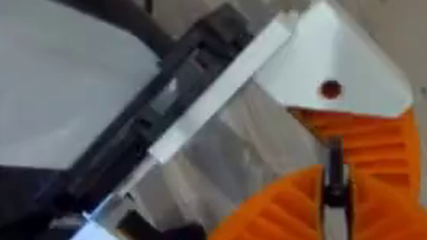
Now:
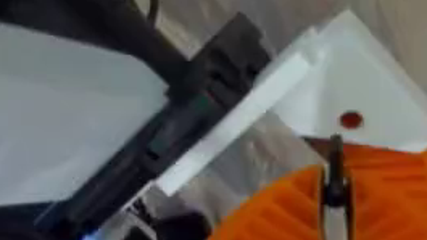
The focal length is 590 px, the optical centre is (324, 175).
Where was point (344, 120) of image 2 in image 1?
[324, 89]
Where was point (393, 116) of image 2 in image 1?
[370, 86]
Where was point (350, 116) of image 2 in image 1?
[330, 85]
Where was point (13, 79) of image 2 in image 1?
[20, 24]
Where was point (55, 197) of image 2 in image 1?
[57, 165]
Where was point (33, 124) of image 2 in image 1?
[37, 75]
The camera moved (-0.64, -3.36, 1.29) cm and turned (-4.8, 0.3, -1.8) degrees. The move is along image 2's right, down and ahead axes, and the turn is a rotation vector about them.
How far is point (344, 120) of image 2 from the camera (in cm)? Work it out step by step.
Match in image 1: (324, 89)
Lens distortion: small
Corrected for the turn = (324, 89) rotated by (4.8, -0.3, 1.8) degrees = (324, 38)
Shift in y = 38 − 120 = -82 px
Pixels from centre = 38 − 175 = -137 px
Depth = (focal length × move down − pixels from centre × move ahead) / shift = (590 × (-3.36) − (-137) × 1.29) / (-82) = (-1982.4 − (-176.73)) / (-82) = -1805.67 / (-82) = 22.0 cm
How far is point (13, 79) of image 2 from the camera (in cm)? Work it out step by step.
Match in image 1: (20, 24)
Lens distortion: small
Corrected for the turn = (20, 24) rotated by (4.8, -0.3, 1.8) degrees = (14, -40)
Shift in y = -40 − 79 = -119 px
Pixels from centre = -40 − 175 = -215 px
Depth = (focal length × move down − pixels from centre × move ahead) / shift = (590 × (-3.36) − (-215) × 1.29) / (-119) = (-1982.4 − (-277.35)) / (-119) = -1705.05 / (-119) = 14.3 cm
